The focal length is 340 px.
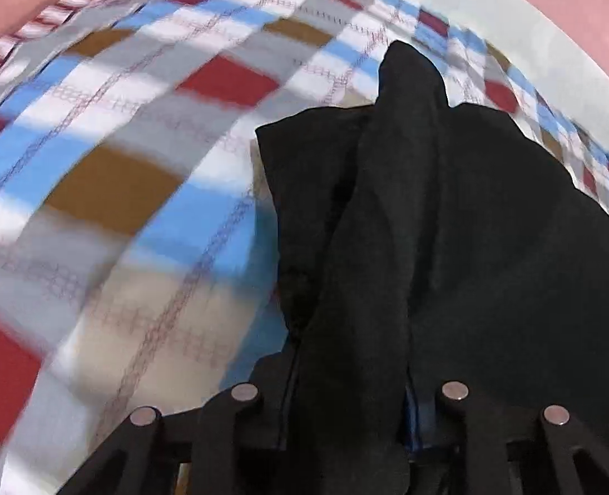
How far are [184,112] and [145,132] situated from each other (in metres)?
0.037

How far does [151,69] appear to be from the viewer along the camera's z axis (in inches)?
9.74

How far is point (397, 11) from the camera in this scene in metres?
0.484

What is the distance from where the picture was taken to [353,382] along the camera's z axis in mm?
84

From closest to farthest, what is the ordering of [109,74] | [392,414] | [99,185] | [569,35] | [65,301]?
[392,414] < [65,301] < [99,185] < [109,74] < [569,35]

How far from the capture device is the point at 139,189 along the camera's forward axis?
200 mm

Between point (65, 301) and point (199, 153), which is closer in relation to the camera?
point (65, 301)

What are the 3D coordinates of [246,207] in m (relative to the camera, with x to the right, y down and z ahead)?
(-0.039, -0.026, 0.226)

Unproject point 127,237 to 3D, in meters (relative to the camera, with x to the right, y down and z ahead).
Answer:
(-0.105, -0.005, 0.183)

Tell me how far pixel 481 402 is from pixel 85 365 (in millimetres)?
174

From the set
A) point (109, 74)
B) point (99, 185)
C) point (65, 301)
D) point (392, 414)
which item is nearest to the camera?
point (392, 414)

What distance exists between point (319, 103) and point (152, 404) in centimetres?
28.4

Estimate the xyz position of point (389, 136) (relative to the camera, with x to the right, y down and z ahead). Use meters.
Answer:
(0.043, -0.058, 0.169)

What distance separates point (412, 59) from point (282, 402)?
242 mm

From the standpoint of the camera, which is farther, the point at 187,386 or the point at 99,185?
the point at 99,185

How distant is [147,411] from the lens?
6.9 centimetres

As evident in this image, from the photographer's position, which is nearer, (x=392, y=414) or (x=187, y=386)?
(x=392, y=414)

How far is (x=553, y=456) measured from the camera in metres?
0.044

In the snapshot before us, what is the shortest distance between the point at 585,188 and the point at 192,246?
0.695 meters

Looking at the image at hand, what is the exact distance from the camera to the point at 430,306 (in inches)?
5.92

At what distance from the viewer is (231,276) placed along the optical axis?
0.202 meters

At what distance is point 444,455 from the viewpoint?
0.062 m

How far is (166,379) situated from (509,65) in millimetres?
761
